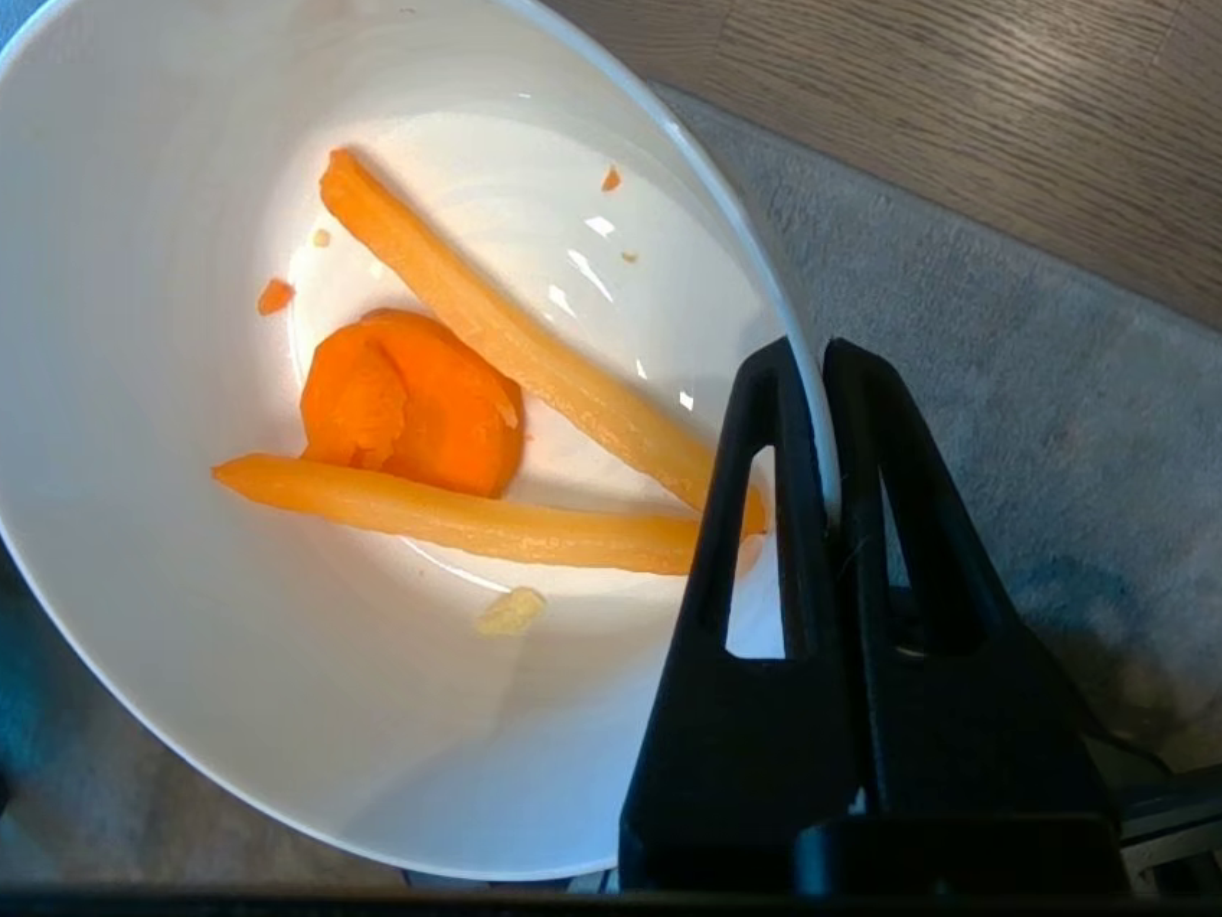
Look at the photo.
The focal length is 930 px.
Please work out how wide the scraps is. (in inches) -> 1.4 in
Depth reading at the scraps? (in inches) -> 5.7 in
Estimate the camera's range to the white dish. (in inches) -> 5.4 in
